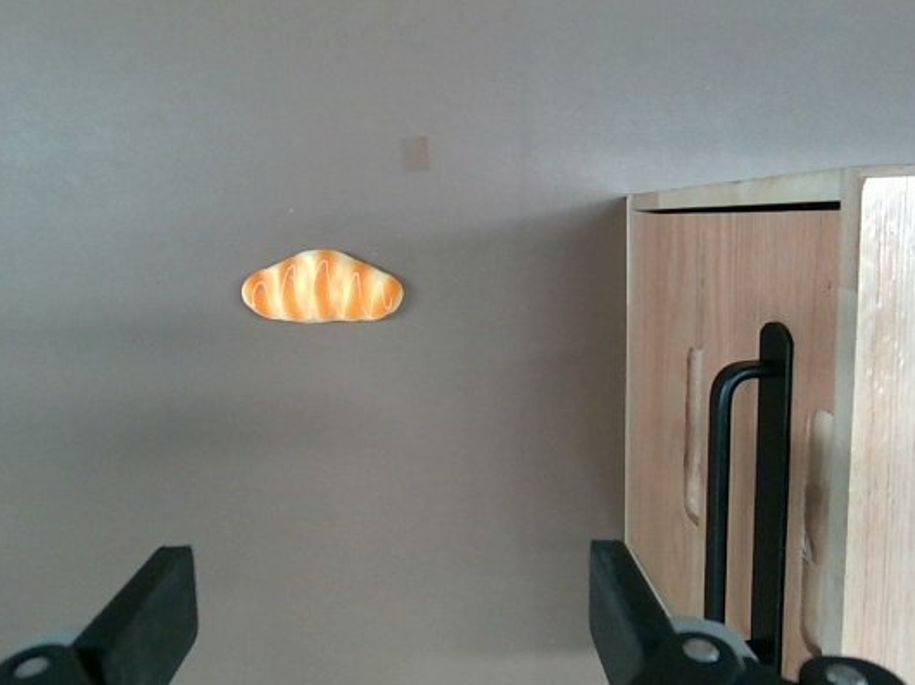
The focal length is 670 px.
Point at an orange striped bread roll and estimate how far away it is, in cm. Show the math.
Location: (320, 285)
Edge pixels: (244, 286), (401, 286)
Span in pixels = 401 - 244 = 157 px
True span ~ 13.4 cm
Depth = focal length * true span / span in pixels = 670 * 13.4 / 157 = 57.2 cm
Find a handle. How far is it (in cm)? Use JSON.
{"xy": [772, 368], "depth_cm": 33.9}
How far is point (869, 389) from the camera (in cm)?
27.8
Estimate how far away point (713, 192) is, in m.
0.41
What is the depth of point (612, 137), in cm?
58.5
